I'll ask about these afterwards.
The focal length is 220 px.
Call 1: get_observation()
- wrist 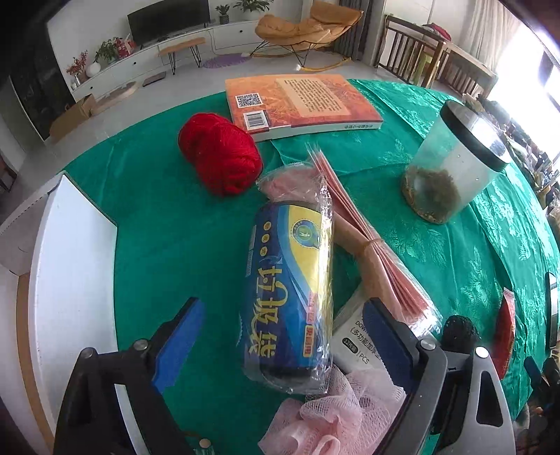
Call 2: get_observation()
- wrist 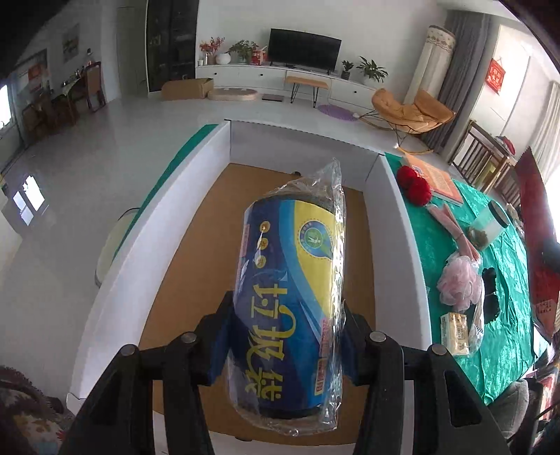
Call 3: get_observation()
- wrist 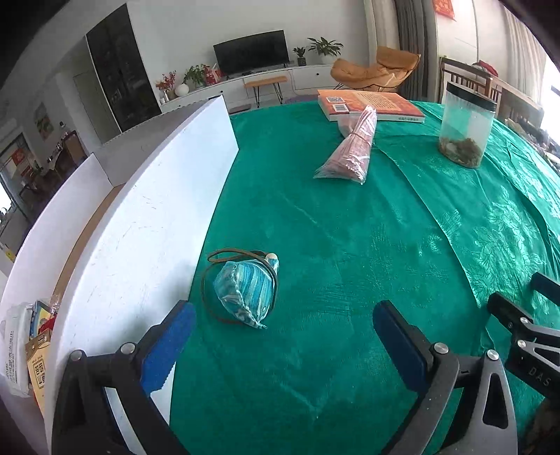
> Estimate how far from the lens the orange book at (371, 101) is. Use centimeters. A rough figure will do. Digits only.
35
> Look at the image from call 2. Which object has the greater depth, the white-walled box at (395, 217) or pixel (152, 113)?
pixel (152, 113)
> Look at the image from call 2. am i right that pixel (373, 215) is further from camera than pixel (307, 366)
yes
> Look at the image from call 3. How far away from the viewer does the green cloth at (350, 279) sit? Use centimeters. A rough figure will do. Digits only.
16
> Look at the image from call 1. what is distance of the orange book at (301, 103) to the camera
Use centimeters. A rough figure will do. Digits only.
24
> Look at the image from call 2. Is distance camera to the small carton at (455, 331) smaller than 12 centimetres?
no
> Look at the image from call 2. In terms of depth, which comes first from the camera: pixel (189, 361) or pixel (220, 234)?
pixel (189, 361)
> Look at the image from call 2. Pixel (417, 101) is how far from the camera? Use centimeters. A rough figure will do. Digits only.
173
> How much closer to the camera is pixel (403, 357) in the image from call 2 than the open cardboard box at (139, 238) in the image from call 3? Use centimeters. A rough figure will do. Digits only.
5
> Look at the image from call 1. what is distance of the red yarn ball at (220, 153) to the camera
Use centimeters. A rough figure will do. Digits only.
17
